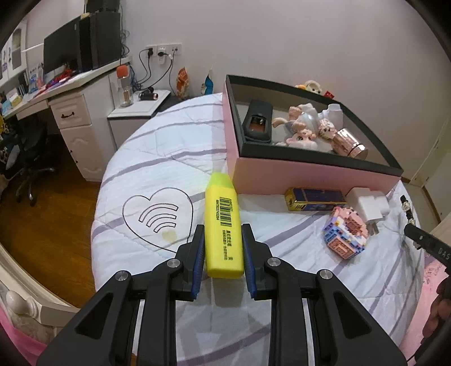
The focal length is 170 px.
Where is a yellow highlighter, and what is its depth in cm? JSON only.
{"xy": [224, 222], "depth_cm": 11.3}
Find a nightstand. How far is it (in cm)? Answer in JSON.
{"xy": [138, 113], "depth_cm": 82.5}
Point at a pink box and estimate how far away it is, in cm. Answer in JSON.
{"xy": [282, 174], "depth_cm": 15.6}
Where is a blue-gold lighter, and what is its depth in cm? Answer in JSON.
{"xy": [316, 198], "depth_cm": 16.3}
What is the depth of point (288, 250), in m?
0.134
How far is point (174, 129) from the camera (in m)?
0.231
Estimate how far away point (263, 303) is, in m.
0.103
